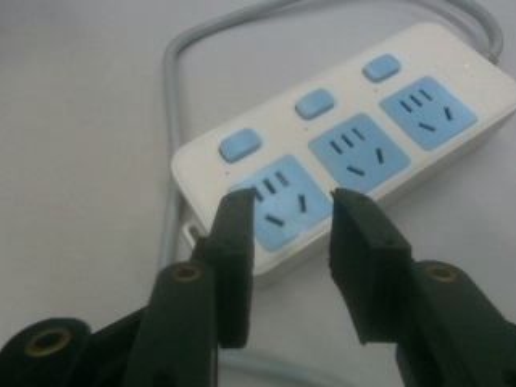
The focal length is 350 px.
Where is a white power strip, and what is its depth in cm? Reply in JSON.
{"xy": [349, 152], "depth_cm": 15.7}
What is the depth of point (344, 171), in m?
0.153
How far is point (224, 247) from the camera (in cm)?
7.5
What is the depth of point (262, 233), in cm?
14.2
